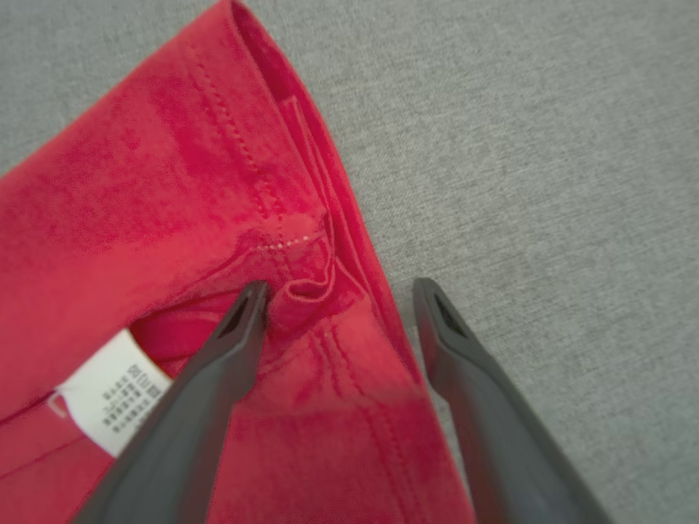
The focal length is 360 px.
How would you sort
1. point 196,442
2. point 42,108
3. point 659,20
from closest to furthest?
point 196,442 < point 42,108 < point 659,20

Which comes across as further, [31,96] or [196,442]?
[31,96]

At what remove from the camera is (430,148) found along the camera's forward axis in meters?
0.12

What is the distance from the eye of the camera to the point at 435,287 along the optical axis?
100mm

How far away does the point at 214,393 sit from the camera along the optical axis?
70mm

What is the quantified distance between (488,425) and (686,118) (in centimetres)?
13.4

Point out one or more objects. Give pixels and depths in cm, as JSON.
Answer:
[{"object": "white care label", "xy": [111, 393], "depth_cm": 8.4}]

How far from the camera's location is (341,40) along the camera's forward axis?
12.2cm

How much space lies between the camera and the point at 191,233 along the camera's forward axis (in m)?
0.10

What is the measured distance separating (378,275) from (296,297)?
2.4 cm

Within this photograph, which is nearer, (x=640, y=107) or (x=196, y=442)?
(x=196, y=442)

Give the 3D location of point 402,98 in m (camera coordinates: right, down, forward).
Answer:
(0.017, -0.053, 0.118)

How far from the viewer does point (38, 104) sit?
0.11 metres

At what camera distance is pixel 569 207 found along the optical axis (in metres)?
0.11

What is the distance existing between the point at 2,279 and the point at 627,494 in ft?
0.61

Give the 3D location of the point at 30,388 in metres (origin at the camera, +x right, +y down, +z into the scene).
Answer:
(-0.082, 0.033, 0.085)

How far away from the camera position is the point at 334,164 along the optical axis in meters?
0.10

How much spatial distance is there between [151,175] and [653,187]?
0.15m
